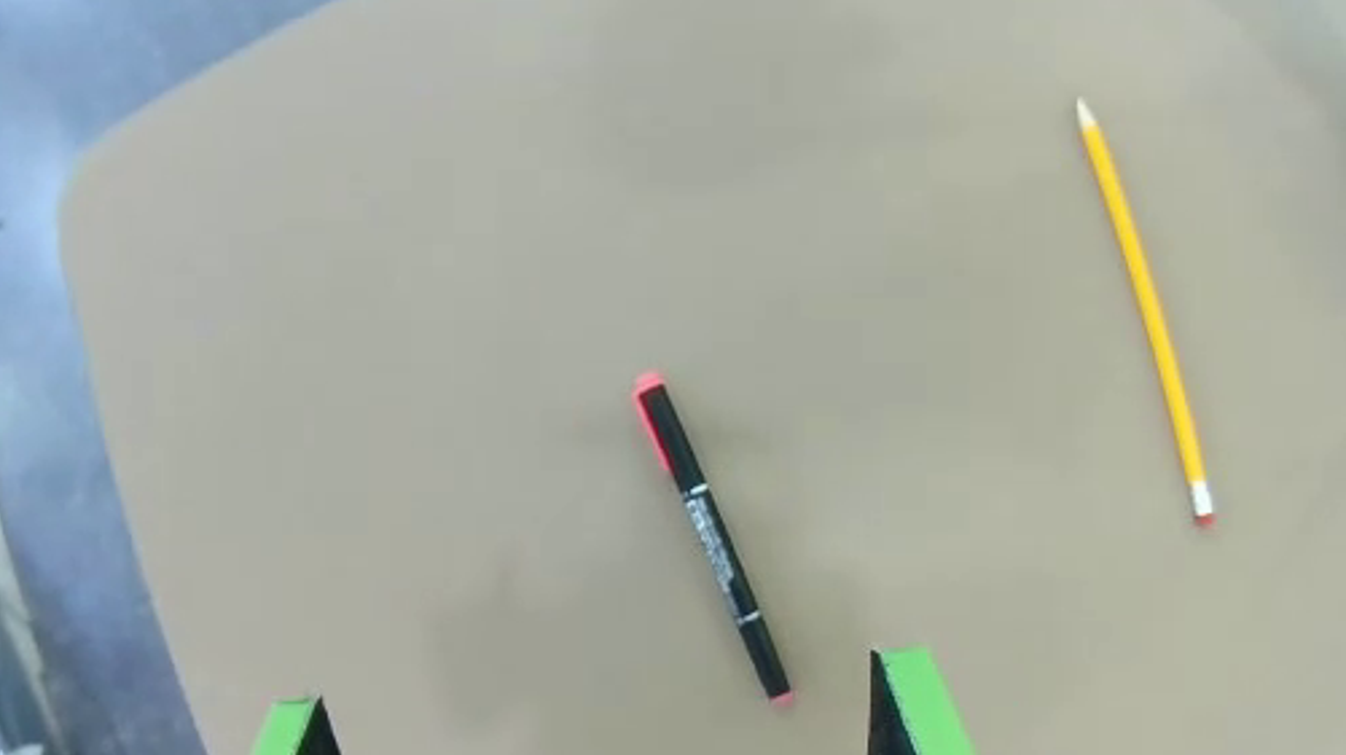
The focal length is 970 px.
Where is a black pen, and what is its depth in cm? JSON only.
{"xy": [656, 407], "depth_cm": 37.4}
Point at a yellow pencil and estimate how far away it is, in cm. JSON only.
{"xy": [1086, 122], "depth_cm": 36.1}
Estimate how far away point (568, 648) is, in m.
0.38
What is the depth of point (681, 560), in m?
0.38
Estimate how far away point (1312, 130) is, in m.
0.34
